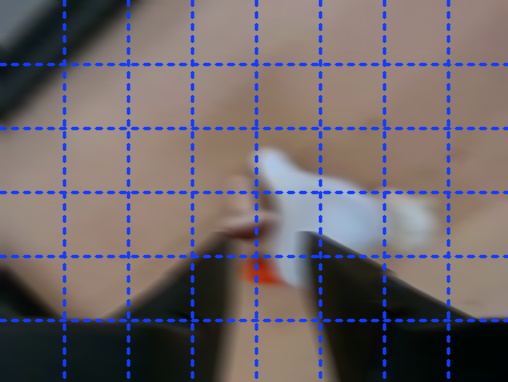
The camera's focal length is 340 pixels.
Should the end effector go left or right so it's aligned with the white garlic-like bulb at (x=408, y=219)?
right
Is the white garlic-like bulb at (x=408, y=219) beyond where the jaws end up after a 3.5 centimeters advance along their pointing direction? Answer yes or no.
Yes
